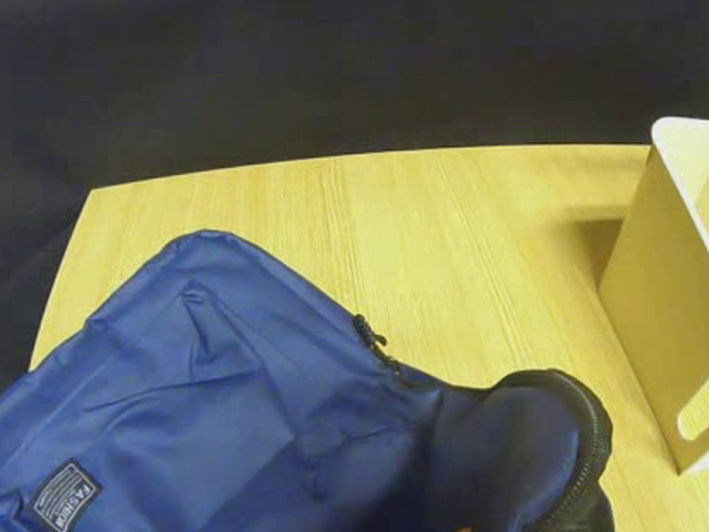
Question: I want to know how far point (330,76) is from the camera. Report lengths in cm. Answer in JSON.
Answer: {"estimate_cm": 52.5}

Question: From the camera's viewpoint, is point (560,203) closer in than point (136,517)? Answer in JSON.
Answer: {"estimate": false}

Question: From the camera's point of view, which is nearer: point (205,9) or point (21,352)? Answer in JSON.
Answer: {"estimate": "point (205,9)"}

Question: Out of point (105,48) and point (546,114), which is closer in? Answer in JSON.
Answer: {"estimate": "point (105,48)"}

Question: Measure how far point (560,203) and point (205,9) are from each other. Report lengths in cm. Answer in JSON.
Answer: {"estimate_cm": 43.4}

